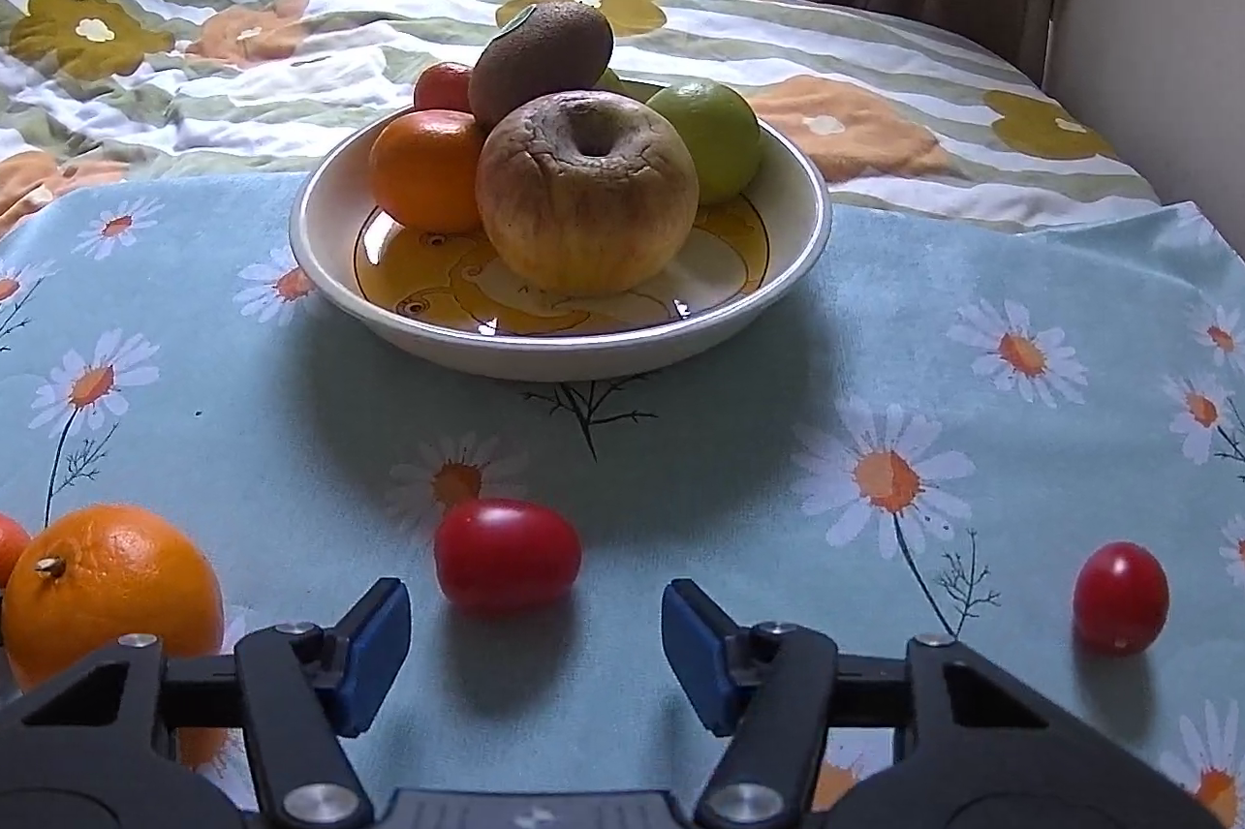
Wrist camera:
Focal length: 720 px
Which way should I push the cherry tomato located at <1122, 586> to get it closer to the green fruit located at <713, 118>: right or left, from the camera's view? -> left
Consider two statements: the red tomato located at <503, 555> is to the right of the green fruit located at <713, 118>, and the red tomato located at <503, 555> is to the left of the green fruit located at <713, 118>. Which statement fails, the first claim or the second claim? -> the first claim
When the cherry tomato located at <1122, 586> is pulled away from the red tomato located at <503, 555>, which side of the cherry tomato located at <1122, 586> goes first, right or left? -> right
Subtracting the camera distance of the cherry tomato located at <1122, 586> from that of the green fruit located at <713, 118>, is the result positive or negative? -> positive
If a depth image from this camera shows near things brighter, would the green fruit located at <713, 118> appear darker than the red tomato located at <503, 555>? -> yes
